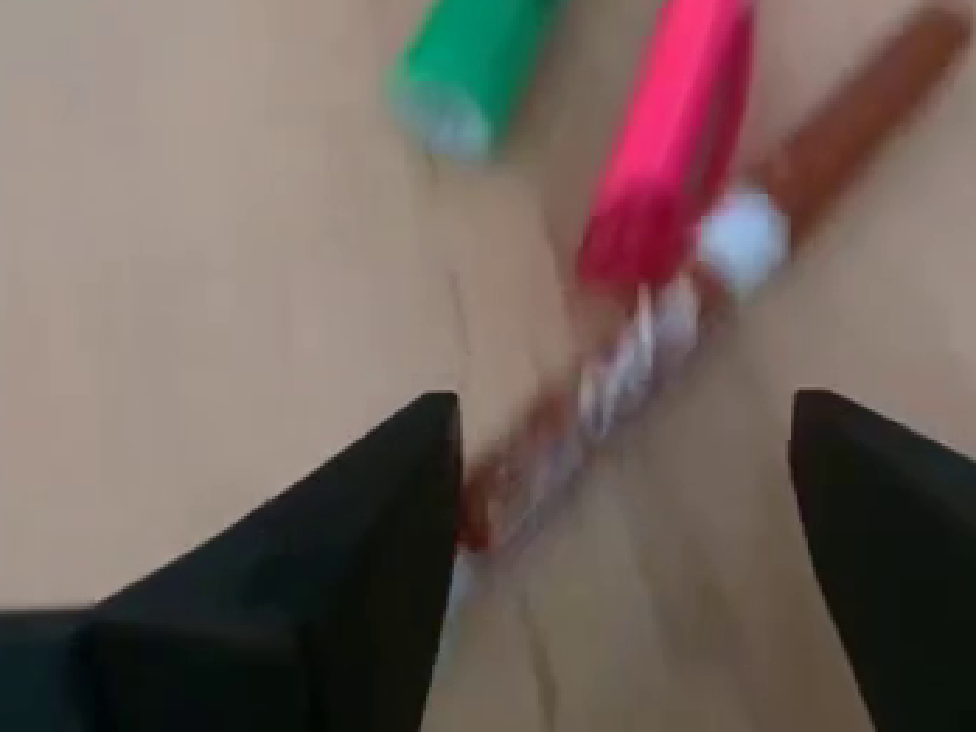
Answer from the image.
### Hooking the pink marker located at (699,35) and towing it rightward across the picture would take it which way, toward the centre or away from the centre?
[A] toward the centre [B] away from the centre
B

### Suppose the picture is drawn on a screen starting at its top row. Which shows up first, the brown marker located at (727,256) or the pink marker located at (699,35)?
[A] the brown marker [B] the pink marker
B

